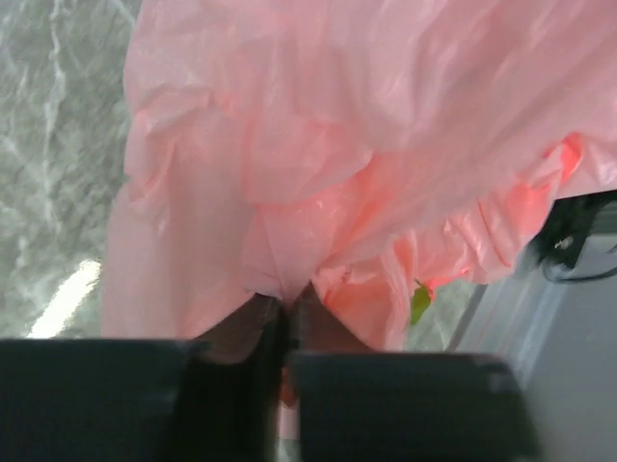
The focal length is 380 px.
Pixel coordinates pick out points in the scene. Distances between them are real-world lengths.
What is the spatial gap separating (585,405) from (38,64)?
0.56m

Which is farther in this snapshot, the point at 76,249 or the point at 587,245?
the point at 587,245

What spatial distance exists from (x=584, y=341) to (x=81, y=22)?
0.53 m

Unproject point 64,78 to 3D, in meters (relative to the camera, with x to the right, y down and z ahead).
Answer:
(-0.154, -0.099, 0.237)

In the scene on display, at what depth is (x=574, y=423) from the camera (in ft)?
1.26

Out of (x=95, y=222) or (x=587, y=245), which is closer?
(x=95, y=222)

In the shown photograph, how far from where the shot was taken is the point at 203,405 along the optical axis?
42 mm

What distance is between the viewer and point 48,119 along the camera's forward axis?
23.3cm

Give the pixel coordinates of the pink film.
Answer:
(338, 144)

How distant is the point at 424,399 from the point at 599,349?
1.616ft

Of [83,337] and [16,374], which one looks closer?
[16,374]

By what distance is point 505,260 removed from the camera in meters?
0.19

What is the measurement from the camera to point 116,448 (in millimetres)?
28

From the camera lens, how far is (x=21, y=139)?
22.7 centimetres

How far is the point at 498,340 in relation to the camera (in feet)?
1.16

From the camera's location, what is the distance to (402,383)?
0.104 feet

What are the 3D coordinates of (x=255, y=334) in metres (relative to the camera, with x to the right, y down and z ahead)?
(-0.011, 0.022, 0.083)
